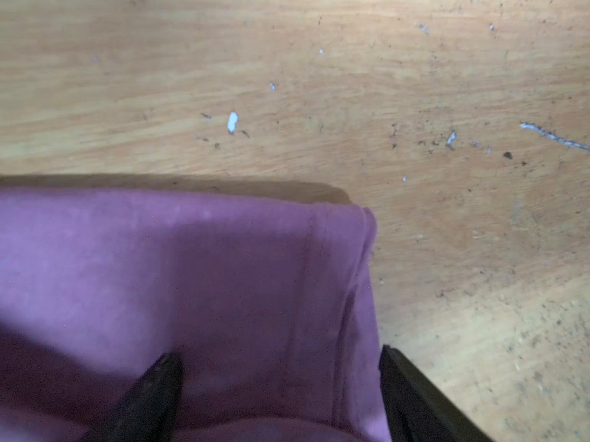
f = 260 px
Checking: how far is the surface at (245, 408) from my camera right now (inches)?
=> 4.0
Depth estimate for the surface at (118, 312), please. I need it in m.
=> 0.089
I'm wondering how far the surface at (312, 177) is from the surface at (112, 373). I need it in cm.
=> 10.7
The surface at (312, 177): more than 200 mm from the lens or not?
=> no
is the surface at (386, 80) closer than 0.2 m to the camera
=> yes
